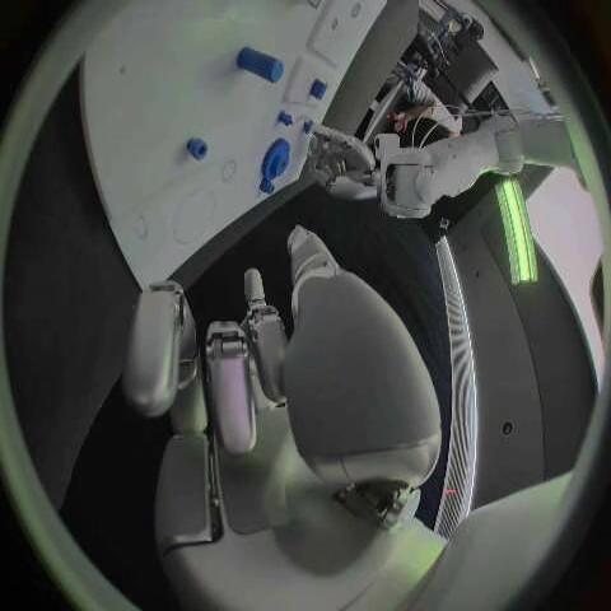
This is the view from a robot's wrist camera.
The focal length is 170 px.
The camera is separated from the spot at pixel 166,253 by 6.5 inches.
The depth of the spot at pixel 220,214 is 8.9 inches.
In this image, the depth of the spot at pixel 181,140 is roughly 3.7 inches.
Out of the spot at pixel 267,153 and the spot at pixel 166,182, closest to the camera is the spot at pixel 166,182.
In this photo, of the spot at pixel 185,213 and the spot at pixel 200,273, the more distant one is the spot at pixel 200,273.
